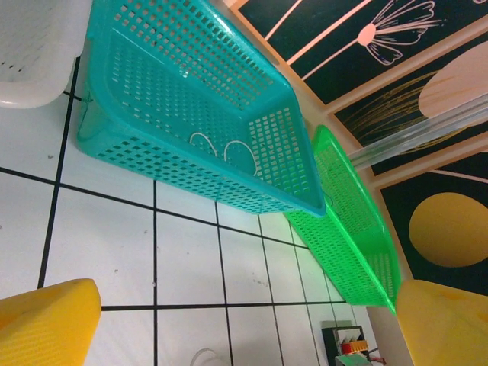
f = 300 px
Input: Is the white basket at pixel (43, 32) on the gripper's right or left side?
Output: Looks like left.
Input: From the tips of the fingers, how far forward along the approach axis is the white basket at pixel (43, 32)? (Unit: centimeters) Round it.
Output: 15 cm.
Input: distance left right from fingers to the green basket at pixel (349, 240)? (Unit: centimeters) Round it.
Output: 17 cm to the right.
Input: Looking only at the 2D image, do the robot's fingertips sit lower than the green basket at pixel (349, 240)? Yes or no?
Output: Yes.
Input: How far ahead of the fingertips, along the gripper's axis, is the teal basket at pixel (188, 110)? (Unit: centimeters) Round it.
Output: I'd say 38 cm.
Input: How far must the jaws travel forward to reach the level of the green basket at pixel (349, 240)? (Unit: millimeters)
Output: 334 mm along the approach axis.
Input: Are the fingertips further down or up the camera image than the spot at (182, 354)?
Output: In the camera image, the fingertips appear further up.
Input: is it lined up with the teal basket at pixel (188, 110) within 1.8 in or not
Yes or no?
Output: No.
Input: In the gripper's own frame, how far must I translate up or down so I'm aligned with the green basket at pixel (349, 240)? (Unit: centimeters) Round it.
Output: It's 23 cm down.
